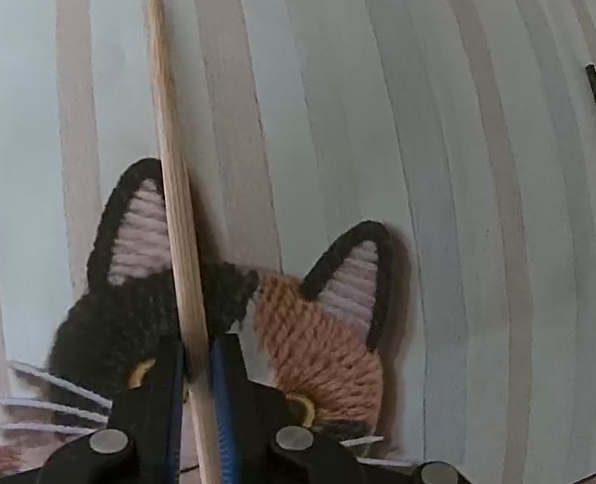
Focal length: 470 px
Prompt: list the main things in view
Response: wooden stick, cat face design, striped surface, gripper jaws

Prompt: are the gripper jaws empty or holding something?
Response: holding something

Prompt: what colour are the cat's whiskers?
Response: white

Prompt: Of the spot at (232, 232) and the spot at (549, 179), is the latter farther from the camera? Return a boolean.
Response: true

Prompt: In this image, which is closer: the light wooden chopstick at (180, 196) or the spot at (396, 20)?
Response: the light wooden chopstick at (180, 196)

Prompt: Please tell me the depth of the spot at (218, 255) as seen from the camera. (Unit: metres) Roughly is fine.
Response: 0.14 m

